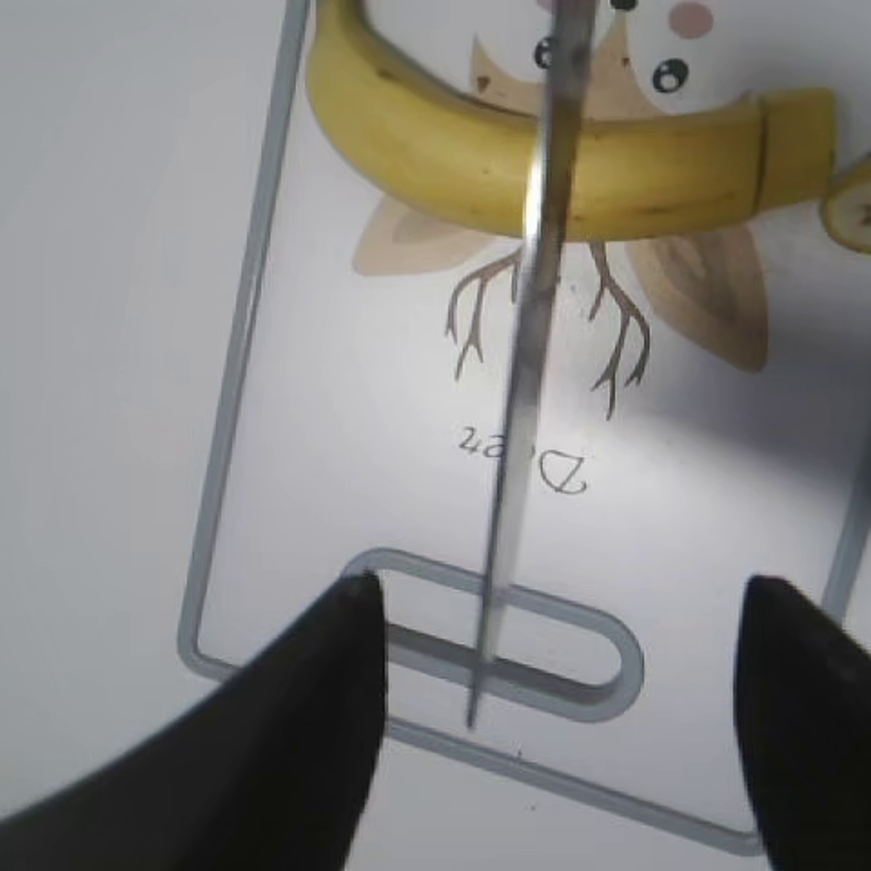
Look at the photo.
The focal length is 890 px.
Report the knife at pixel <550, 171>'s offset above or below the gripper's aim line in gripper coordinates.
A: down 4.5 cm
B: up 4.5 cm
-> B
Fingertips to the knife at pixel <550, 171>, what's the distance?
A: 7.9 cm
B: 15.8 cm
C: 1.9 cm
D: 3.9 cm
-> B
